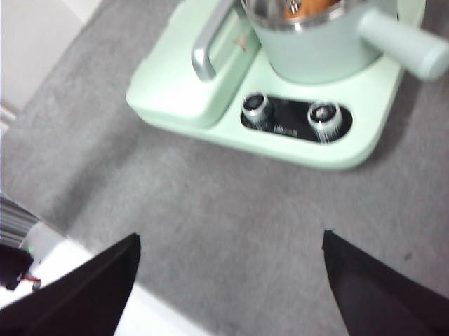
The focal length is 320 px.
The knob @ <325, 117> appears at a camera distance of 32.4cm.
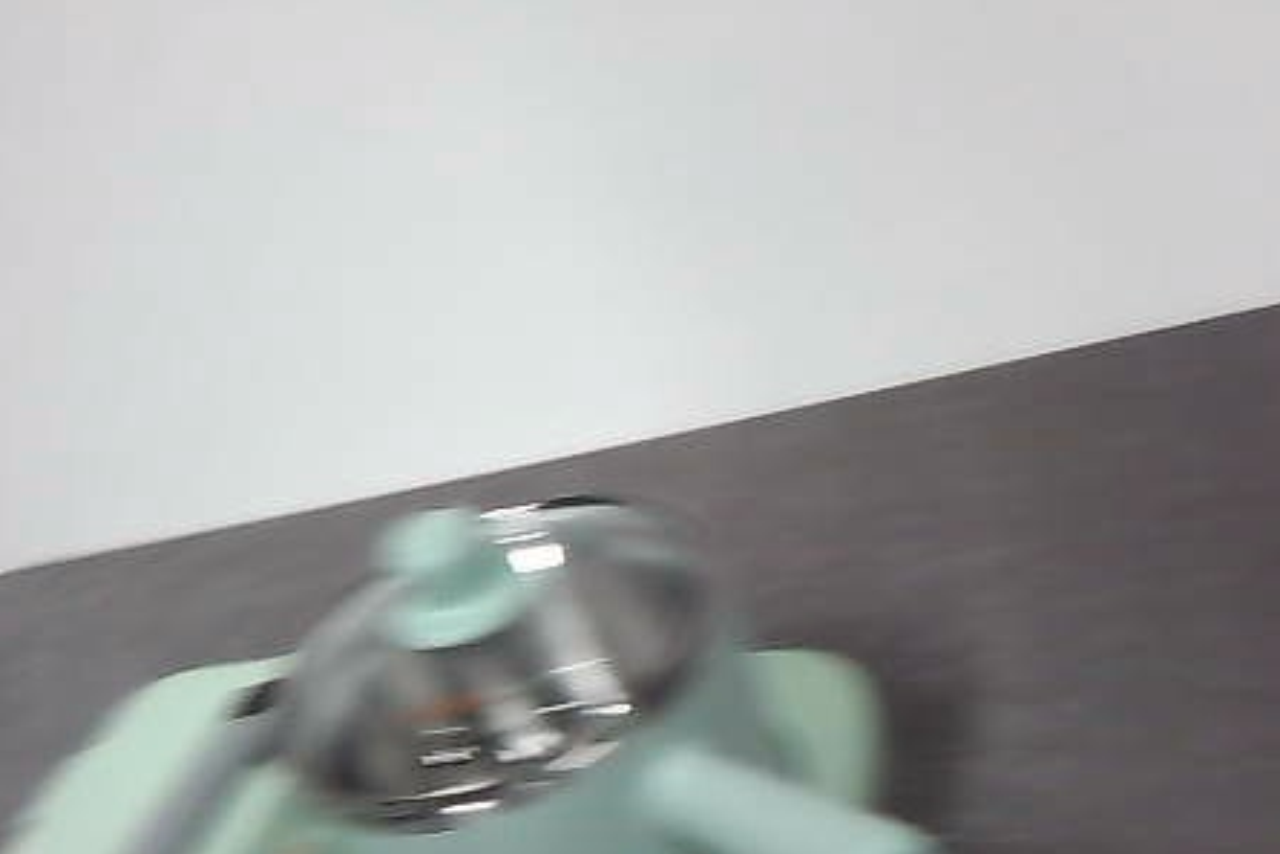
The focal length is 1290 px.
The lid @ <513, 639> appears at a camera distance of 40.9cm.
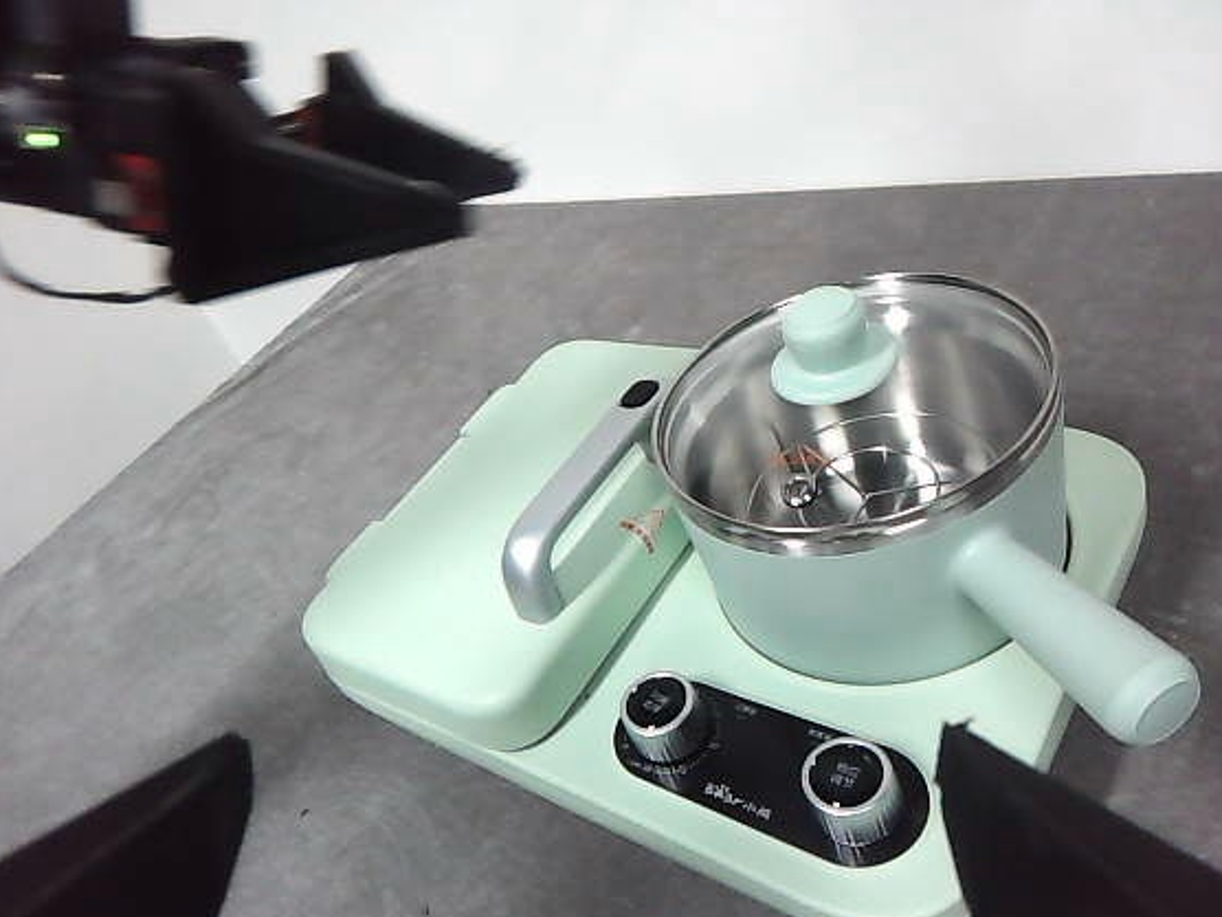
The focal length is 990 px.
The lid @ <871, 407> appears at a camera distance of 38.5cm.
